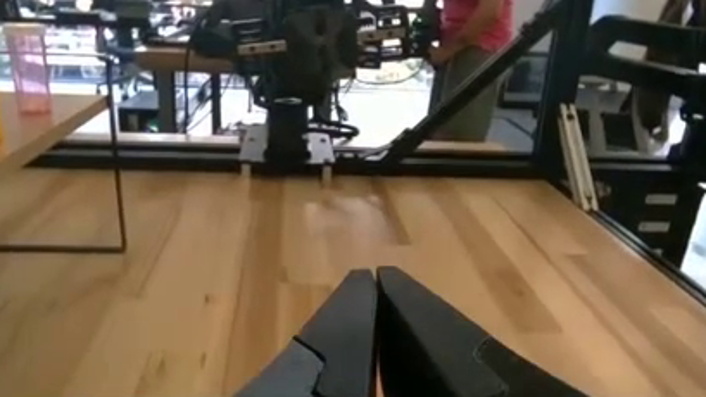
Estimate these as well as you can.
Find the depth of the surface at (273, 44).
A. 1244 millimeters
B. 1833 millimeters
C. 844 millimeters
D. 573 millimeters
D

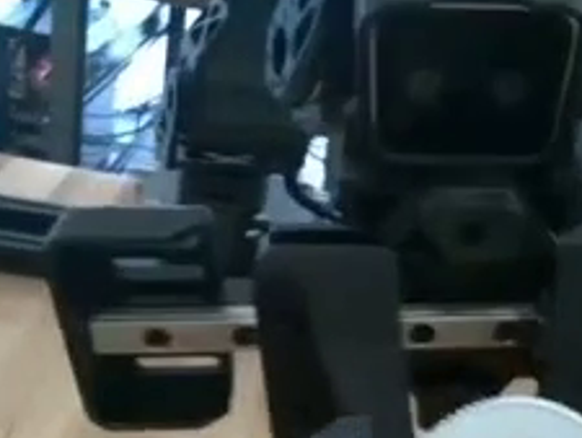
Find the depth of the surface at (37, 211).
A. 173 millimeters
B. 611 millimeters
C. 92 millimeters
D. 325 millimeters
B

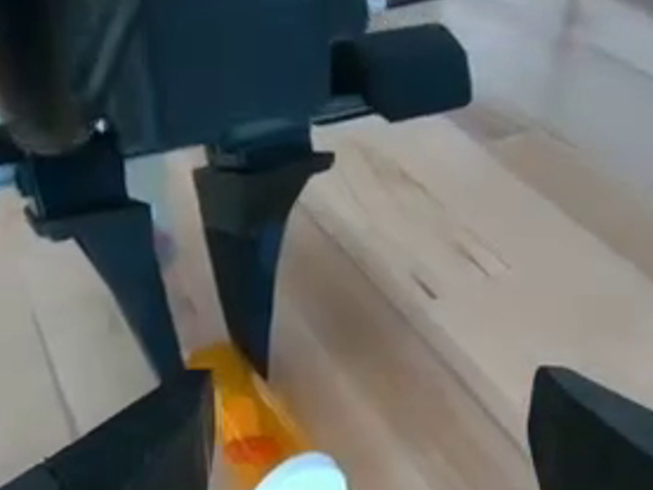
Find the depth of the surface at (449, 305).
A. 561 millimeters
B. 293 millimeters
B

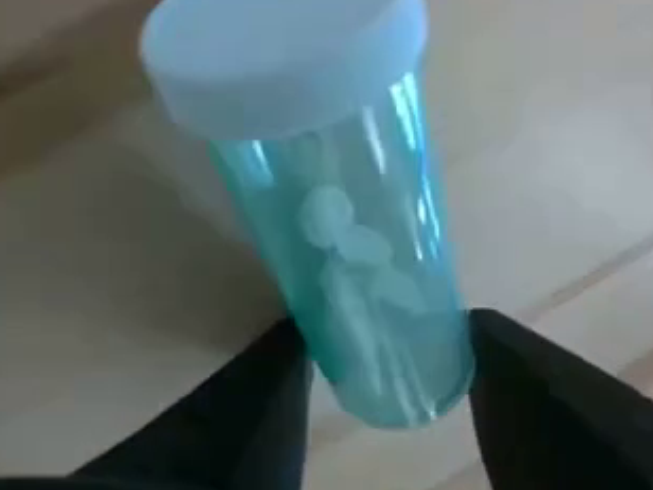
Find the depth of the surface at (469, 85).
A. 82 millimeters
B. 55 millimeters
A

